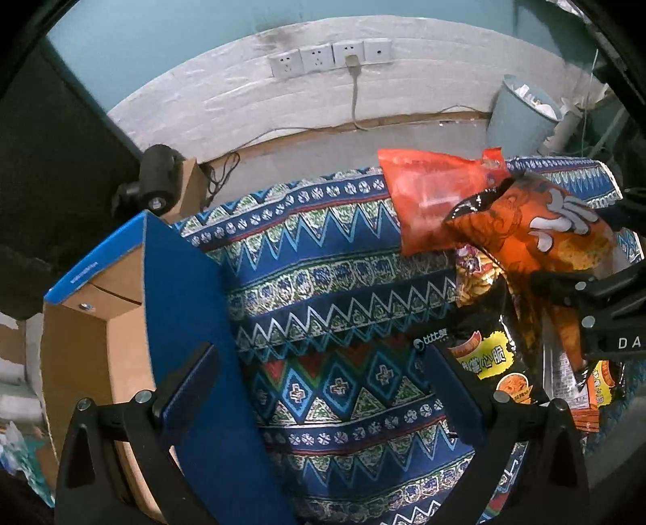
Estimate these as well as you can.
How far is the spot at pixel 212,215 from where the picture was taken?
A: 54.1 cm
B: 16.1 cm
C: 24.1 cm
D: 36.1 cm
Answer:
C
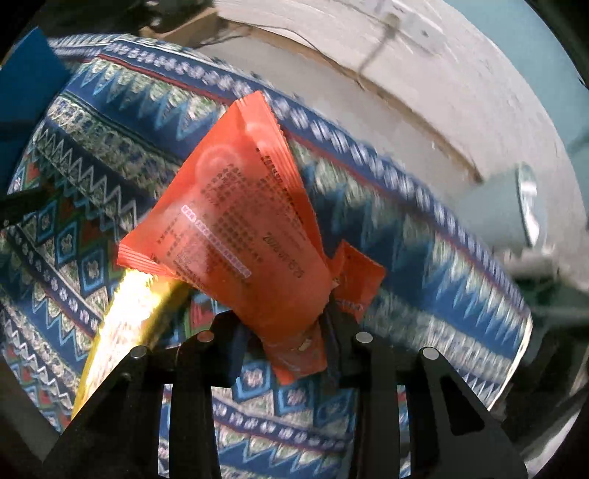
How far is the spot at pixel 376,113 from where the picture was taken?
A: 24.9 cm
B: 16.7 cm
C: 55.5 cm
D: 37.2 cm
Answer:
C
